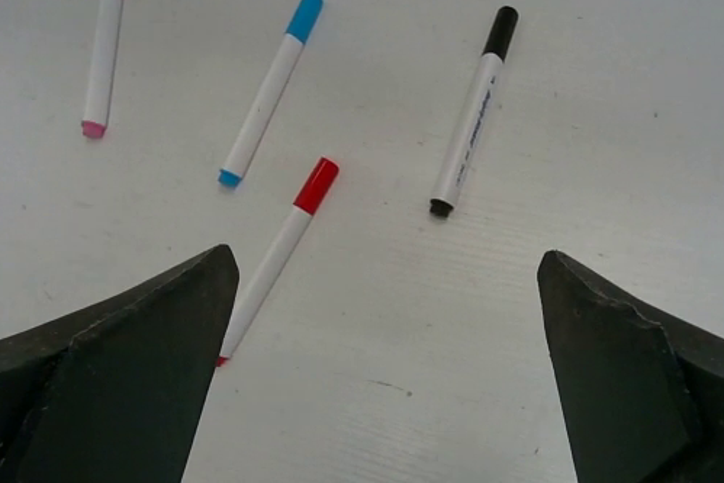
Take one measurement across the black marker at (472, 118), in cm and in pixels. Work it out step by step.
Actual size ≈ 12.4 cm
Edge pixels: (437, 217), (512, 8)
Apparent size = √((512 - 437)² + (217 - 8)²) = 222 px
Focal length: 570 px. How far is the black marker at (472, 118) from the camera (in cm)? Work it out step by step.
Depth = focal length · actual size / apparent size = 570 · 12.4 / 222 = 31.8 cm
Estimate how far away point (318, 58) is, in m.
0.329
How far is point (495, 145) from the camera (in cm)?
30.6
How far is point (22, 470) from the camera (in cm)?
6.9
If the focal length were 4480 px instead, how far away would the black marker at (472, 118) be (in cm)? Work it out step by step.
Depth = focal length · actual size / apparent size = 4480 · 12.4 / 222 = 250.2 cm
